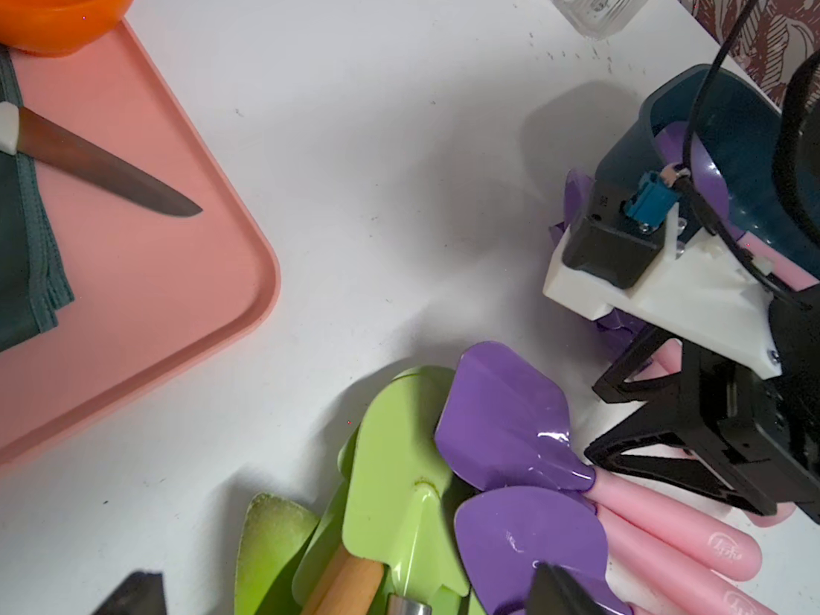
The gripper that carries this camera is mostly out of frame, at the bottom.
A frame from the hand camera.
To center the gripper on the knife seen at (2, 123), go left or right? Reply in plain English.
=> Easy: left.
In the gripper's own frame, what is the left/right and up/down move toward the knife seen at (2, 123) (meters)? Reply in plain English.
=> The alignment correction needed for the knife seen at (2, 123) in the gripper frame is 0.172 m left and 0.051 m up.
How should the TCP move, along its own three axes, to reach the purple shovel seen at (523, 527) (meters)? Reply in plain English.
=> The gripper should go 0.083 m right, 0.107 m down and 0.105 m forward.
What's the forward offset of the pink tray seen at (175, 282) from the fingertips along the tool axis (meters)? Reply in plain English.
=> About 0.174 m, forward only.
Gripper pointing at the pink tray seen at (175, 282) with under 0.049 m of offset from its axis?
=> No.
